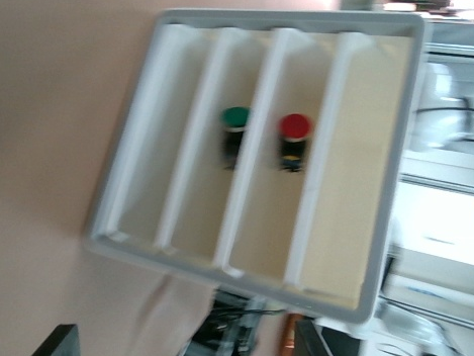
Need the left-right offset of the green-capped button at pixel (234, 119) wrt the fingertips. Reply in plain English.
For the fingers to line up with the green-capped button at pixel (234, 119), the hand should shift 3.5 cm to the right.
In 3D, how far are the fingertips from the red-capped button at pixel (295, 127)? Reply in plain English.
Measured at the fingertips, my distance to the red-capped button at pixel (295, 127) is 34.4 cm.
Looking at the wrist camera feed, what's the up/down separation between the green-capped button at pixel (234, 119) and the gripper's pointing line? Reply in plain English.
To line the gripper up with the green-capped button at pixel (234, 119) in its own frame, it must move 11.3 cm up.
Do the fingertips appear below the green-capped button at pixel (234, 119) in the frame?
Yes.
